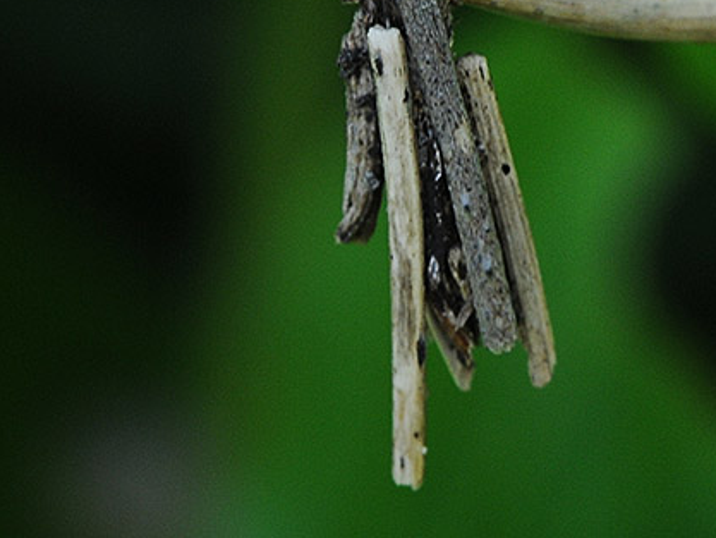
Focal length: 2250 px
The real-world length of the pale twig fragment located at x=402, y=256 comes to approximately 19 mm.
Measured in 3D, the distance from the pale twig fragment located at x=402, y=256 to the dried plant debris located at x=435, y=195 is 4 mm.
